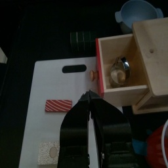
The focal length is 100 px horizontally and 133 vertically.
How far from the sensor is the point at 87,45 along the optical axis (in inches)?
15.18

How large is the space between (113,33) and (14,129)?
1.515 feet

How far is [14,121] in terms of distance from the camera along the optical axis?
1.054 ft

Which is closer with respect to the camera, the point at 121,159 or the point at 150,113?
the point at 121,159

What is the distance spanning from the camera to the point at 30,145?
0.946 ft

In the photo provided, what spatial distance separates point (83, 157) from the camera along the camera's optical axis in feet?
0.22

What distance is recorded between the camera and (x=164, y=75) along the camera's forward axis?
0.24 meters

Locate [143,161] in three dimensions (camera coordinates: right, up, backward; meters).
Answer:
(0.147, -0.142, -0.252)

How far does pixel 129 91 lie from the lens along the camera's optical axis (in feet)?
0.79

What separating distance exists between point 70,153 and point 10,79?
42.7 cm

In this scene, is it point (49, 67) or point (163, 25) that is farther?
point (49, 67)

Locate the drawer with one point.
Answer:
[119,69]

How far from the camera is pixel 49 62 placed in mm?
421

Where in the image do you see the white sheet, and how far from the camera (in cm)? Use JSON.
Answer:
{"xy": [58, 98], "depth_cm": 34.7}

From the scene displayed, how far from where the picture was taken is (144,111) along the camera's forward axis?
0.30 m

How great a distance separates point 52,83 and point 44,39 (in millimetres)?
204

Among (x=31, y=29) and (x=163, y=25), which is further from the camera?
(x=31, y=29)

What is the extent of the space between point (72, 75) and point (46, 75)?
0.331 feet

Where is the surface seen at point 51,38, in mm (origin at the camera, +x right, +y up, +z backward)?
(-153, 163, -486)
